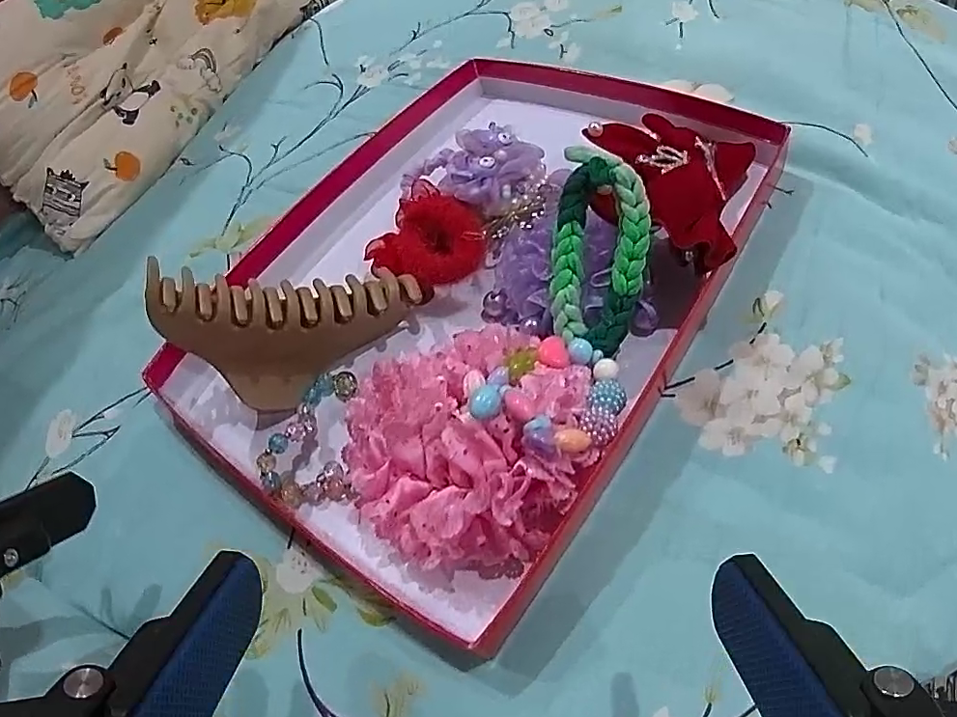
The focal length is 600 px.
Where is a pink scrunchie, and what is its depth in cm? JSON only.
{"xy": [451, 489], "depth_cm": 18.8}
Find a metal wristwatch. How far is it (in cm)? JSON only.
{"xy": [955, 685], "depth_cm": 13.9}
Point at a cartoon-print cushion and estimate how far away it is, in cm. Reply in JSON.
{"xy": [81, 84], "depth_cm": 36.0}
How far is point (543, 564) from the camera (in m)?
0.179
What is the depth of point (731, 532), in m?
0.191
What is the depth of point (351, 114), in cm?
38.3
